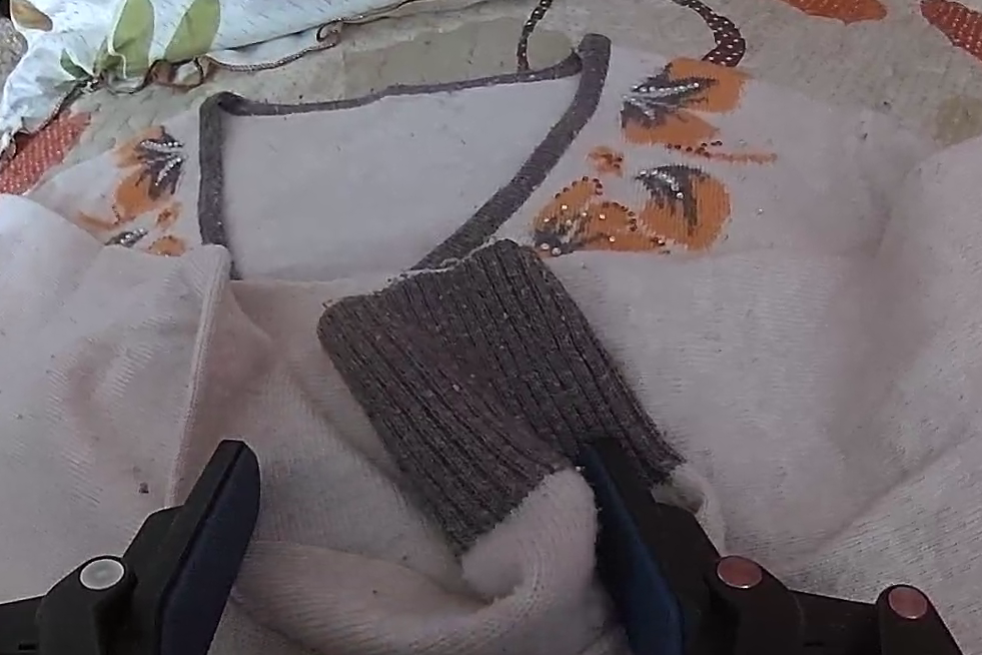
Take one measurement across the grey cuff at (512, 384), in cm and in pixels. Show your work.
Real size: about 5.0 cm
Edges: (391, 456), (594, 336)
Apparent size = sqrt((594 - 391)^2 + (456 - 336)^2) = 236 px
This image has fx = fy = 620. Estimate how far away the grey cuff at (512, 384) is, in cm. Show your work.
Distance = focal length * real size / apparent size = 620 * 5.0 / 236 = 13.1 cm
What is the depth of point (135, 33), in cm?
32.9
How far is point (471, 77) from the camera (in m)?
0.250
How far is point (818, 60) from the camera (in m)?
0.201
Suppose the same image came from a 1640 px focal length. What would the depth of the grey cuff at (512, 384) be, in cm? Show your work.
Distance = focal length * real size / apparent size = 1640 * 5.0 / 236 = 34.7 cm
